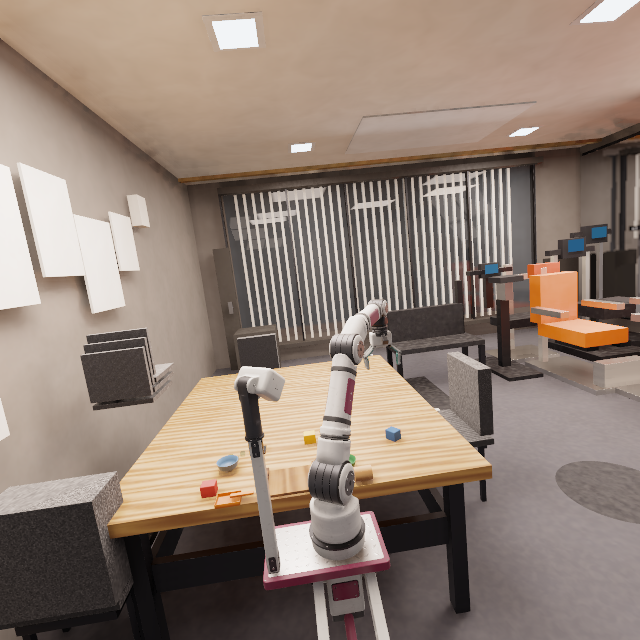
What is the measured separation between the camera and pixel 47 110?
2.505m

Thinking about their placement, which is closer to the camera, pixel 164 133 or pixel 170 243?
pixel 164 133

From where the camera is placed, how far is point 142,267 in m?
3.790

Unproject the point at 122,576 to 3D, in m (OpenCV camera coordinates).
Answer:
(-0.791, 1.027, 1.440)

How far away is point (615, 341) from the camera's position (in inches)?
153.38

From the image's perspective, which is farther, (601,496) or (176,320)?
(176,320)

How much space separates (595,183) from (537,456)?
18.257 ft

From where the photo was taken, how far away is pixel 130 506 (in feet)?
4.853

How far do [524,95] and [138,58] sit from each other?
12.371 ft

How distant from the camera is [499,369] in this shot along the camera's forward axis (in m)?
4.699

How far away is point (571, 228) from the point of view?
666.8 cm

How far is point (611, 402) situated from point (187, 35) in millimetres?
4740

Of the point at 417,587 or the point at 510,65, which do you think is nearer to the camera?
the point at 417,587

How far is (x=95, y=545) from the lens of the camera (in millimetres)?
1329

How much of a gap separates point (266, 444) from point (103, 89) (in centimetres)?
298.8

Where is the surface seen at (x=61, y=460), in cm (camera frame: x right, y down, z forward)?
(-159.0, 86.4, 221.2)

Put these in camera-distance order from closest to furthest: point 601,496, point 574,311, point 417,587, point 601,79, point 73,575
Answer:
point 73,575
point 417,587
point 601,496
point 601,79
point 574,311

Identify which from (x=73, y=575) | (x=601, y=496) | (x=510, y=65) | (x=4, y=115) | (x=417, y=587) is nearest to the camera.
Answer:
(x=73, y=575)

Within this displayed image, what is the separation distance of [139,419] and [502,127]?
563.9 centimetres

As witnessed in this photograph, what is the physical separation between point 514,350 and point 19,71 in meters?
6.098

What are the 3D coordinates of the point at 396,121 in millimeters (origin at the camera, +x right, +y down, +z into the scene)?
(882, -2289, 4148)

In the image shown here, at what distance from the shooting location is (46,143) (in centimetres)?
244.9

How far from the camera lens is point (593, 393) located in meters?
3.774
